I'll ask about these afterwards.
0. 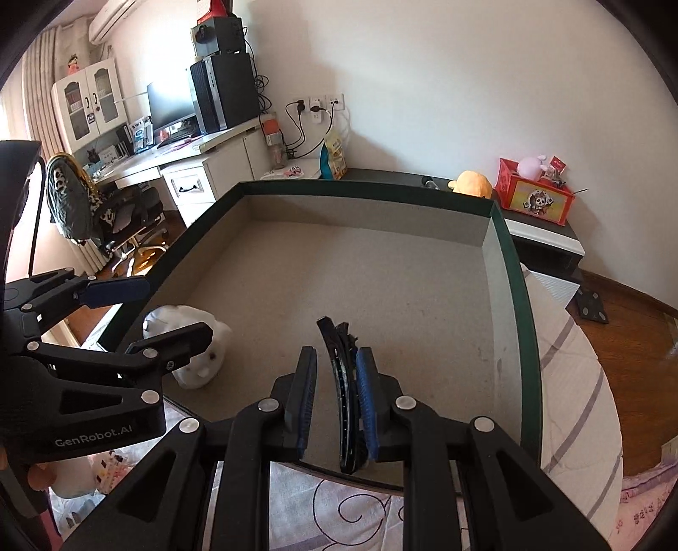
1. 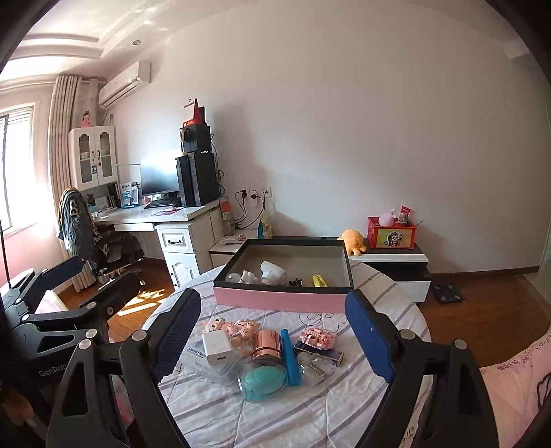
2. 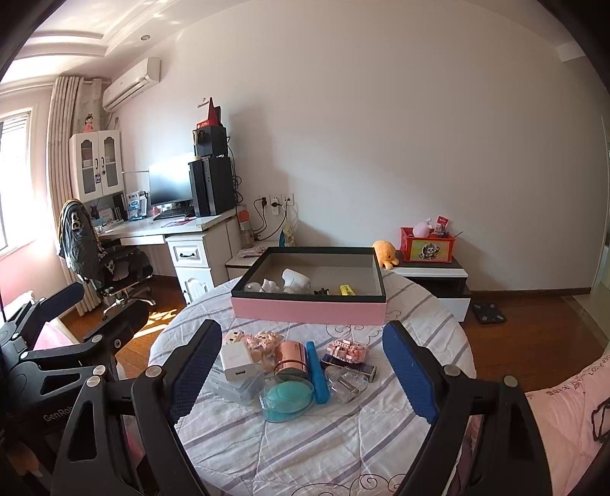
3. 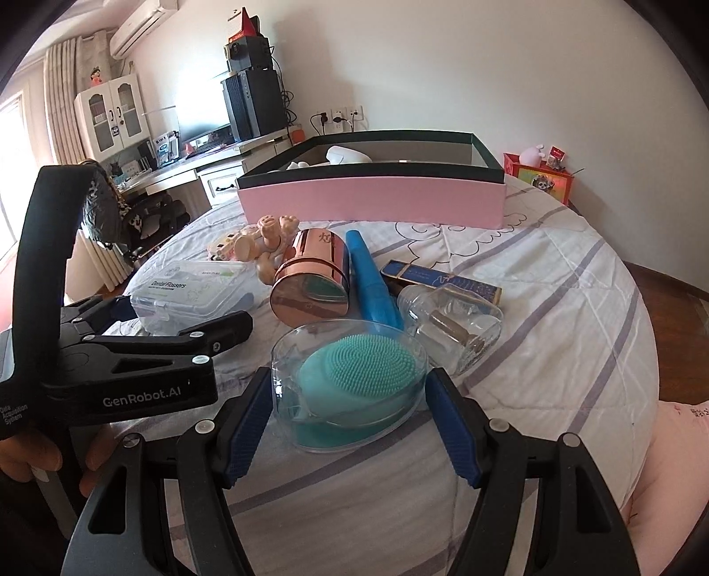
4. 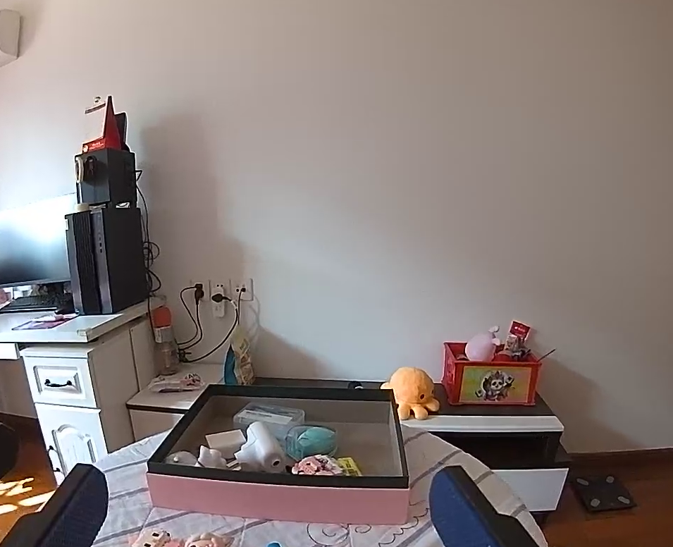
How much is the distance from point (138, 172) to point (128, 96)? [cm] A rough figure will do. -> 35
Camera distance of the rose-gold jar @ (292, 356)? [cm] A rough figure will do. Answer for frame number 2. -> 29
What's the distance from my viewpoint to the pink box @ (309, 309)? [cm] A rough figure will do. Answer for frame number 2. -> 40
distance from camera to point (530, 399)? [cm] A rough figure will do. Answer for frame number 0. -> 9
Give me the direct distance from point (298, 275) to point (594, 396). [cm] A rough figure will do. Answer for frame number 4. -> 135
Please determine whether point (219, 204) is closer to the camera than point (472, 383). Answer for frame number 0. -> No
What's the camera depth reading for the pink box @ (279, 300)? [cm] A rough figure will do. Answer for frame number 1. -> 40
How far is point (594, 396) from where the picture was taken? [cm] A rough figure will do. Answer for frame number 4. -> 157
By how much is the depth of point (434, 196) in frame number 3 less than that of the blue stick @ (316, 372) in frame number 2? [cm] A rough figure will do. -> 5
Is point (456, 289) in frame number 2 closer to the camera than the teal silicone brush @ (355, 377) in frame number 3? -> No
